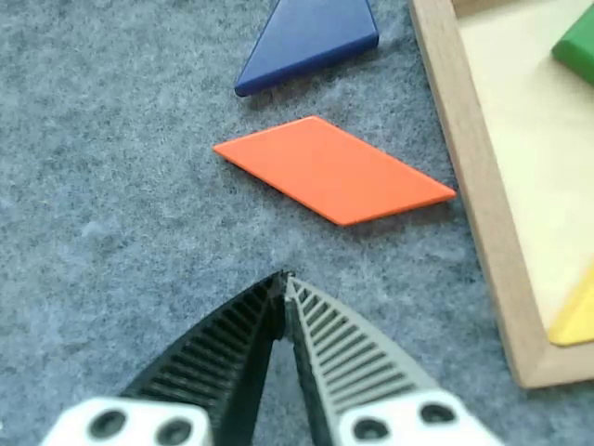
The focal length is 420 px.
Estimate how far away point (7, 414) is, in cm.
14.8
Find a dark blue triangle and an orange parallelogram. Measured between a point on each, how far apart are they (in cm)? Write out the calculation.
Dark blue triangle: at (311, 38), depth ≈ 12.8 cm
Orange parallelogram: at (333, 169), depth ≈ 12.4 cm
Difference in the image plane ≈ 4.1 cm
Depth difference = 12.8 - 12.4 = 0.4 cm
Straight-line distance = sqrt(difference in the image plane^2 + depth difference^2) = sqrt(4.1^2 + 0.4^2) = 4.1 cm
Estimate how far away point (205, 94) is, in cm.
14.1
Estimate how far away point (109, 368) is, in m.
0.142
